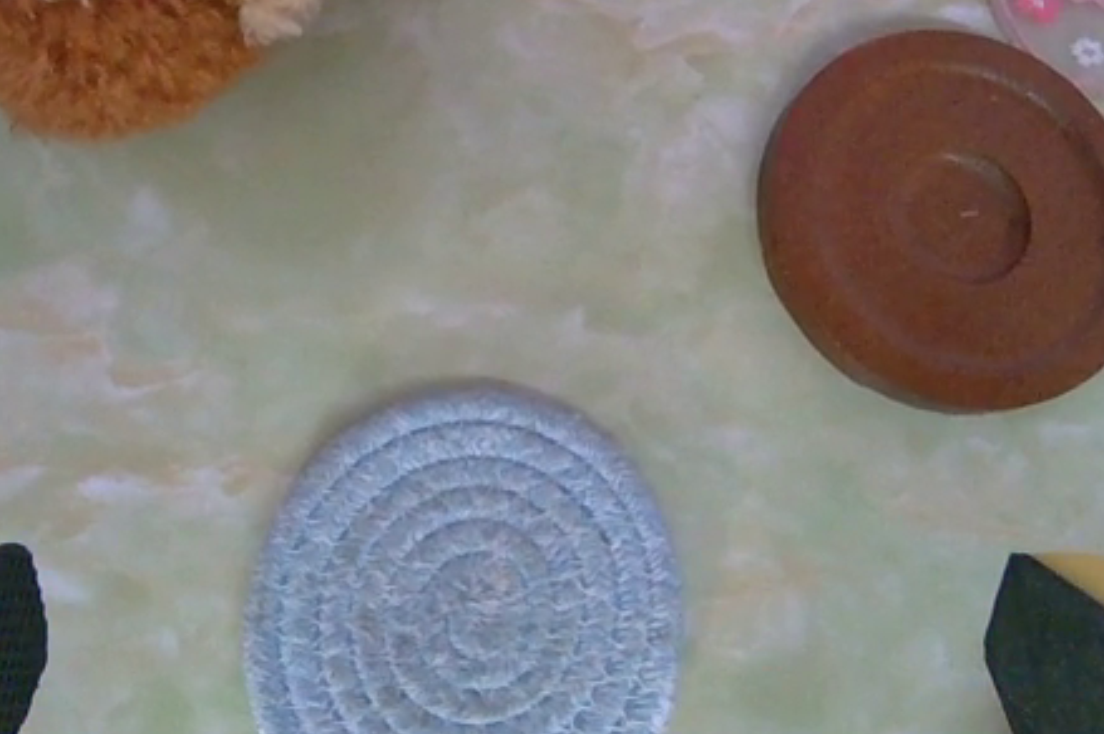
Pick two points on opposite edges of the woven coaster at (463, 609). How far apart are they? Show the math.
True span ≈ 10.3 cm
Opposite edges: (245, 609), (680, 609)
Span in pixels = 680 − 245 = 435 px
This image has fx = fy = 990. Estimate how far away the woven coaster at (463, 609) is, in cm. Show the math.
Distance = focal length × true span / span in pixels = 990 × 10.3 / 435 = 23.4 cm
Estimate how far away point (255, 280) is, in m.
0.26
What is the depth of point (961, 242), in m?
0.27
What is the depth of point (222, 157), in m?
0.27
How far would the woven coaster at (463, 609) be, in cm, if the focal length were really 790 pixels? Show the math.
Distance = focal length × true span / span in pixels = 790 × 10.3 / 435 = 18.7 cm
